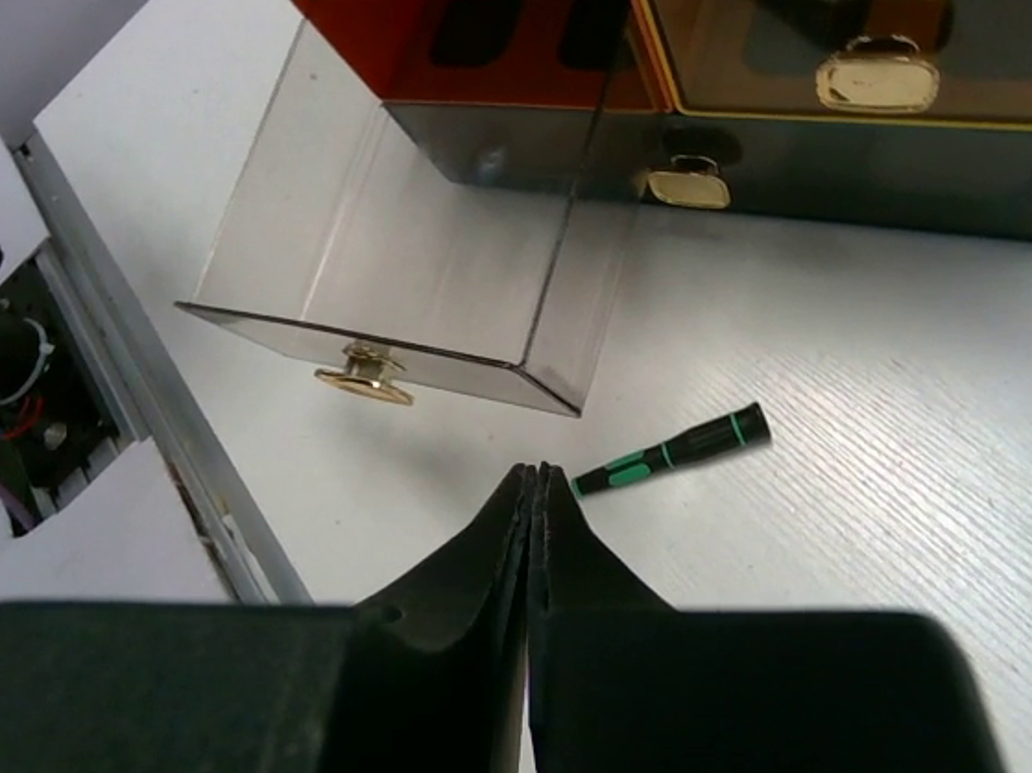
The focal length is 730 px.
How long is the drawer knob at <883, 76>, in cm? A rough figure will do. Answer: 4
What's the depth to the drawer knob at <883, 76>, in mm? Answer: 241
